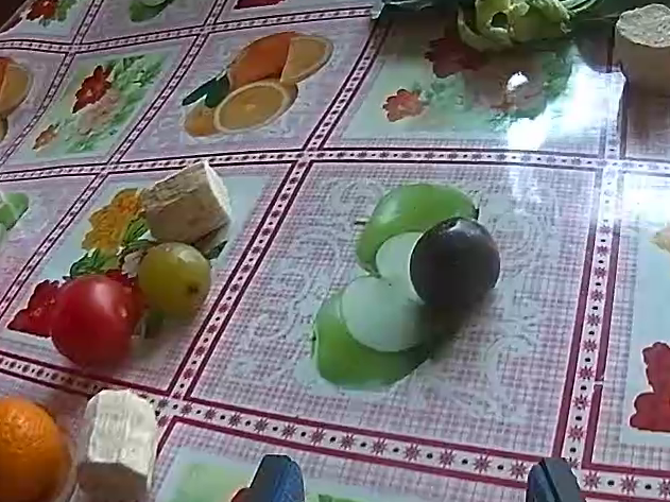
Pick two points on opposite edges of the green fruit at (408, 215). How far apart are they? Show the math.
Physical size ≈ 4.1 cm
Edge pixels: (357, 242), (459, 190)
Size in the image = sqrt((459 - 357)^2 + (242 - 190)^2) = 114 px
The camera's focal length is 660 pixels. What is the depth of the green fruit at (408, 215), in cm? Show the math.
Depth = focal length * physical size / size in the image = 660 * 4.1 / 114 = 23.7 cm
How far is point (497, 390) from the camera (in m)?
0.178
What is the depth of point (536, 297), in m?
0.195
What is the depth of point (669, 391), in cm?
16.5
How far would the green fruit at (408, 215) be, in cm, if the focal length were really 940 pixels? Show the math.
Depth = focal length * physical size / size in the image = 940 * 4.1 / 114 = 33.8 cm
